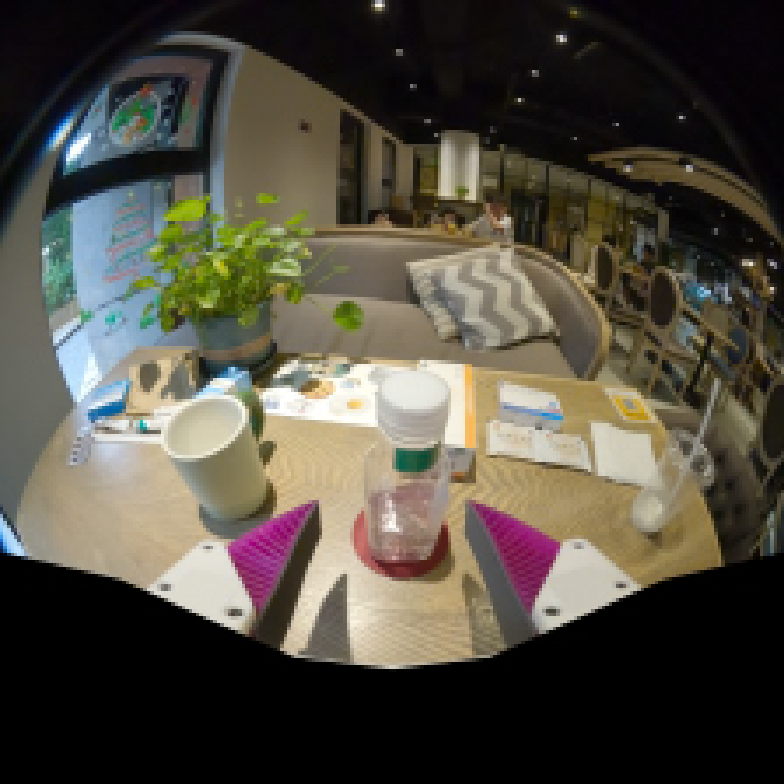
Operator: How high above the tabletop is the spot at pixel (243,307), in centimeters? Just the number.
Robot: 11.9
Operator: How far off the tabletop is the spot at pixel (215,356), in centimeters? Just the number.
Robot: 4.7
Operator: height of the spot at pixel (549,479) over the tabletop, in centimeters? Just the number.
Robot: 0.0
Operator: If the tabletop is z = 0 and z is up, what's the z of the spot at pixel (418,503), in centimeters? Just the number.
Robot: 10.1
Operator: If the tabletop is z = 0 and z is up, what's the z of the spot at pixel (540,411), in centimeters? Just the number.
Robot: 2.2
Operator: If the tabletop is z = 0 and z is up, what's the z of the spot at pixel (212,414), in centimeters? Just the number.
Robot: 7.8
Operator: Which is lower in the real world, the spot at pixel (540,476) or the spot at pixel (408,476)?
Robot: spot at pixel (540,476)
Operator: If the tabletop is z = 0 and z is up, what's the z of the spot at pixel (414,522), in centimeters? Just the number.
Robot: 8.1
